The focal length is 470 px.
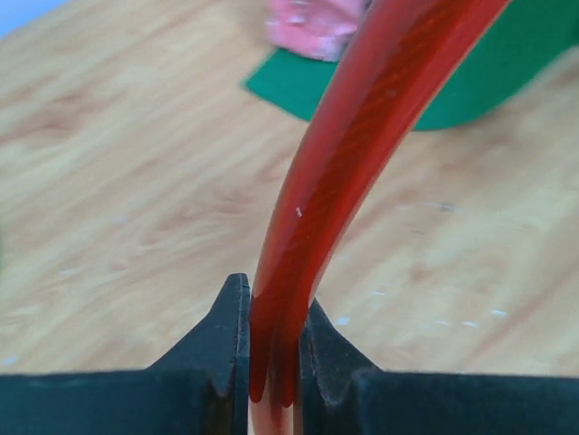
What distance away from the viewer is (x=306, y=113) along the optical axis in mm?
464

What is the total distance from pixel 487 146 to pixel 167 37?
35.7 centimetres

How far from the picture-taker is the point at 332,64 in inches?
19.30

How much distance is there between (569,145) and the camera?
0.441m

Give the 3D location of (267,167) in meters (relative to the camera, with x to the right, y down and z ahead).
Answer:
(-0.021, -0.046, 0.441)

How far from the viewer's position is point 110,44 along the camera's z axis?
520mm

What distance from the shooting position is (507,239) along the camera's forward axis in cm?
40.1

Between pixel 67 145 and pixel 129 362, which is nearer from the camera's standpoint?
pixel 129 362

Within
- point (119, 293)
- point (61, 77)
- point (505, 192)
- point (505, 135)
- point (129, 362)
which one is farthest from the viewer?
point (61, 77)

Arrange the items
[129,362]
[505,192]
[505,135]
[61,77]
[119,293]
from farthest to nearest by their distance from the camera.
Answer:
1. [61,77]
2. [505,135]
3. [505,192]
4. [119,293]
5. [129,362]

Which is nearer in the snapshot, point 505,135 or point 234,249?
point 234,249

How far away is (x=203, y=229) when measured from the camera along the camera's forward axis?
41.5 centimetres

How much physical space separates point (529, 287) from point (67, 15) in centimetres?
56.5

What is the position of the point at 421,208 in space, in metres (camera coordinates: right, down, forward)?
(0.117, -0.007, 0.416)

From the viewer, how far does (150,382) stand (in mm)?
37

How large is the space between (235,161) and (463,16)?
0.397 meters

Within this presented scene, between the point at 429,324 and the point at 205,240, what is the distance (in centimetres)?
20.2

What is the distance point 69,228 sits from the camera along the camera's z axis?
0.420m

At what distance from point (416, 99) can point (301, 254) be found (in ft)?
0.107

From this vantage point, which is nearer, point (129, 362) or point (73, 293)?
point (129, 362)

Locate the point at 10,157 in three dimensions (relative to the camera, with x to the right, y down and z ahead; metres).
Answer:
(-0.277, -0.060, 0.458)

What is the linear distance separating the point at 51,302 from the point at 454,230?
35.2cm

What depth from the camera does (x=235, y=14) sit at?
534 millimetres
